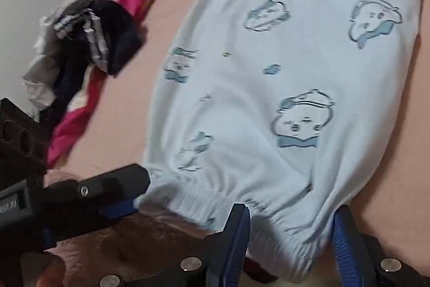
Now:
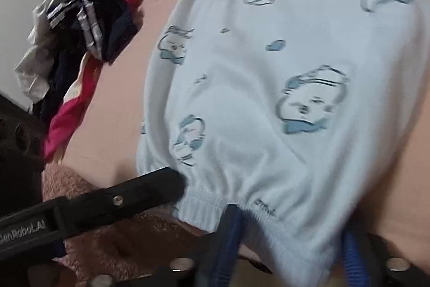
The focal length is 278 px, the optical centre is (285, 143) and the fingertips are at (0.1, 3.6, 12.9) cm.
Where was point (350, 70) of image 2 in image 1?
[336, 95]
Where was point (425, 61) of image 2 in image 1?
[403, 86]
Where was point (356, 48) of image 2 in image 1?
[343, 75]
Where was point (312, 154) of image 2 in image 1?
[303, 165]
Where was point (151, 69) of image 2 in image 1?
[157, 86]
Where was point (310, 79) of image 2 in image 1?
[301, 101]
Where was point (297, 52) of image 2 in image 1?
[291, 76]
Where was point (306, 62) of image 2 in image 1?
[298, 85]
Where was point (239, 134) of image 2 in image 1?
[237, 146]
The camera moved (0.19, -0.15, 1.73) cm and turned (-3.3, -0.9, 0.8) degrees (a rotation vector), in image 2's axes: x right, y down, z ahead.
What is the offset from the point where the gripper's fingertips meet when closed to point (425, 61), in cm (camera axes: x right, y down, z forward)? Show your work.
In image 1: (403, 86)
Lens distortion: too large to triangulate
Depth by eye ≈ 11.7 cm
Right of the camera ≈ 6.7 cm
Down from the camera ≈ -4.0 cm
Offset = (right, down, depth) - fingertips = (6.7, -4.0, 11.7) - (0.1, 3.6, 12.9) = (6.6, -7.6, -1.2) cm
Would closing now pinch that exact spot? no
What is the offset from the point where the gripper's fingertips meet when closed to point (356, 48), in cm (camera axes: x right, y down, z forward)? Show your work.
In image 1: (343, 75)
Lens distortion: small
Corrected for the turn = (343, 75) rotated by (3.3, 0.9, -0.8) degrees = (347, 57)
Disparity in x = 347 - 356 = -9 px, too small to triangulate
Depth by eye ≈ 12.1 cm
Right of the camera ≈ 3.3 cm
Down from the camera ≈ -4.4 cm
Offset = (right, down, depth) - fingertips = (3.3, -4.4, 12.1) - (0.1, 3.6, 12.9) = (3.2, -8.0, -0.8) cm
Would closing now pinch that exact spot? no
